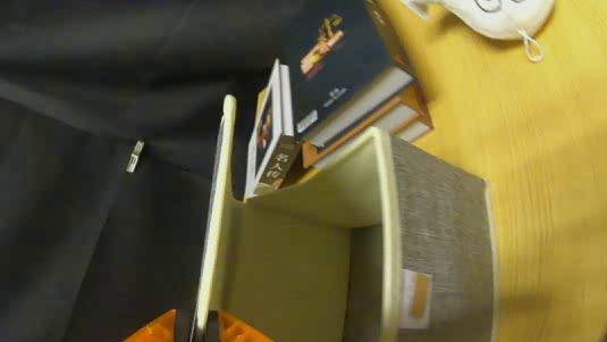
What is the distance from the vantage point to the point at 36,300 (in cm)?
76.6

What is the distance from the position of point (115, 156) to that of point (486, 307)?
108.2cm

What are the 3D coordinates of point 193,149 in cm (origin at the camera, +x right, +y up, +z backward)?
(-33.1, 7.5, -109.2)

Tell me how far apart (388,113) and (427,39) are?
0.172 meters

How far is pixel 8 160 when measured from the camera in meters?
0.837

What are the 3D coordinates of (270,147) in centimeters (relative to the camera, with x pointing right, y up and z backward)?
(-4.8, 4.1, -55.4)

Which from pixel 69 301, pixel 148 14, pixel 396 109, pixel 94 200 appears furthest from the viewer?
pixel 94 200

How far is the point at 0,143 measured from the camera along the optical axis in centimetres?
83.7

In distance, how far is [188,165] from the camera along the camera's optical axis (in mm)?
1130

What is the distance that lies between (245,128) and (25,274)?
0.801 metres

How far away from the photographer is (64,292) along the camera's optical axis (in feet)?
2.686

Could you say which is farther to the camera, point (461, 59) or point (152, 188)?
point (152, 188)

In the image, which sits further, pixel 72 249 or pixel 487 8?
pixel 72 249

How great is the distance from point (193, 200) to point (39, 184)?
0.484 metres

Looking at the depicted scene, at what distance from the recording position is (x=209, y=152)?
1.100 metres

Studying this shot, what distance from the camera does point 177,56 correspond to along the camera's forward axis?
2.689 feet

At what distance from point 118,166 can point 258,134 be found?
1.927ft

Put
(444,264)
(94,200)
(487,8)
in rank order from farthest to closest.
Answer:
(94,200) > (487,8) > (444,264)

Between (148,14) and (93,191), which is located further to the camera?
(93,191)

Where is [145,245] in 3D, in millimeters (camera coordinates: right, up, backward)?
(-449, -258, -996)

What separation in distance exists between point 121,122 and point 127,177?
0.198 metres

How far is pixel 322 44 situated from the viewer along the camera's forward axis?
46.3cm

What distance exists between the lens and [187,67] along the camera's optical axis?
0.853m
